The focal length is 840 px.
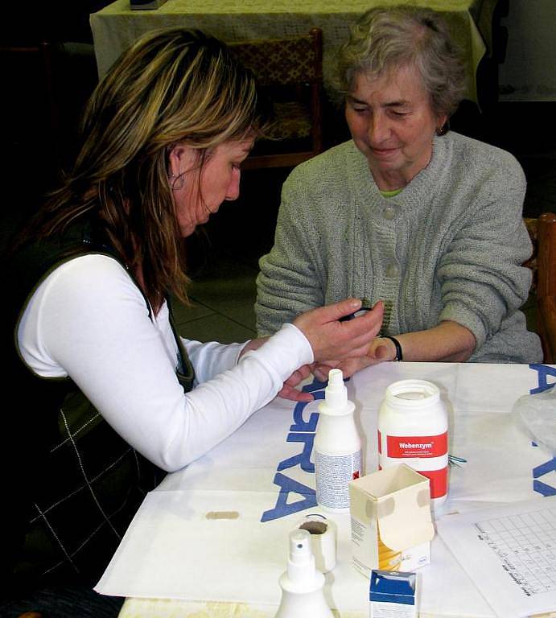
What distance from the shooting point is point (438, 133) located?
71.8 inches

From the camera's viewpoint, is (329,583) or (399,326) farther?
(399,326)

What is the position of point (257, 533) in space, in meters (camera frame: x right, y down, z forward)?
(-0.03, 0.28, 1.04)

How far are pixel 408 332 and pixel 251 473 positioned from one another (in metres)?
0.72

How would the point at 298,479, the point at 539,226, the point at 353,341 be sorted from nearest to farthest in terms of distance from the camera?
the point at 298,479, the point at 353,341, the point at 539,226

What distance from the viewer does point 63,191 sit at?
4.15 feet

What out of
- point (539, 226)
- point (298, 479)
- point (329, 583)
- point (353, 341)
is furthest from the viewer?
point (539, 226)

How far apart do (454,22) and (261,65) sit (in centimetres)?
97

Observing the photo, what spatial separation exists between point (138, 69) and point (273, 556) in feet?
2.29

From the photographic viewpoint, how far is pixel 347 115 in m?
1.81

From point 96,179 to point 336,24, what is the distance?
268 centimetres

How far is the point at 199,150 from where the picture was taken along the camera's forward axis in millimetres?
1276

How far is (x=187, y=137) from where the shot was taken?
1.23 meters

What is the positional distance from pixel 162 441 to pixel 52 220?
1.18ft

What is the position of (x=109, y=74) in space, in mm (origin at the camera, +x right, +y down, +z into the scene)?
(-247, -342, 1224)

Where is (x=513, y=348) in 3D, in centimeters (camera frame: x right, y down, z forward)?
(51, 9, 181)

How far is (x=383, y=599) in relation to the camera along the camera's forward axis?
0.80 metres

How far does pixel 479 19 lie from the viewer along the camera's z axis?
4.19 metres

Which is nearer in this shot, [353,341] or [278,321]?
[353,341]

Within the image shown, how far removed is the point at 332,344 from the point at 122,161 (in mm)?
441

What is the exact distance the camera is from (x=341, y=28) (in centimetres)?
363

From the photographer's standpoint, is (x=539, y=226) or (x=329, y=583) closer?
(x=329, y=583)

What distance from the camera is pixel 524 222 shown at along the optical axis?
186cm
